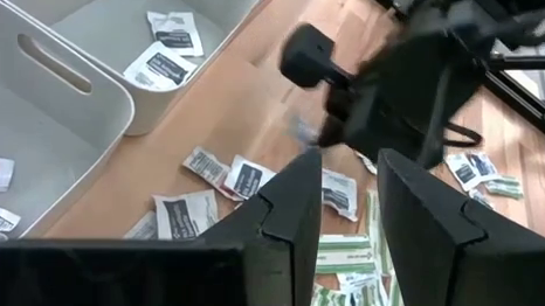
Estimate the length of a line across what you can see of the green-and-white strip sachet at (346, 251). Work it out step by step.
Physical size ≈ 3.4 cm
Edge pixels: (346, 235), (346, 272)
Apparent size = 272 - 235 = 37 px
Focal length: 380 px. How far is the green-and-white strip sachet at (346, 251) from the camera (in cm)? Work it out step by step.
Depth = focal length × physical size / apparent size = 380 × 3.4 / 37 = 34.9 cm
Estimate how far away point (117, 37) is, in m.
0.358
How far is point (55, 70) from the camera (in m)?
0.256
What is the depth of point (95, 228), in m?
0.264
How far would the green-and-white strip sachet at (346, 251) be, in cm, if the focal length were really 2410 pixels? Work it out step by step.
Depth = focal length × physical size / apparent size = 2410 × 3.4 / 37 = 221.5 cm
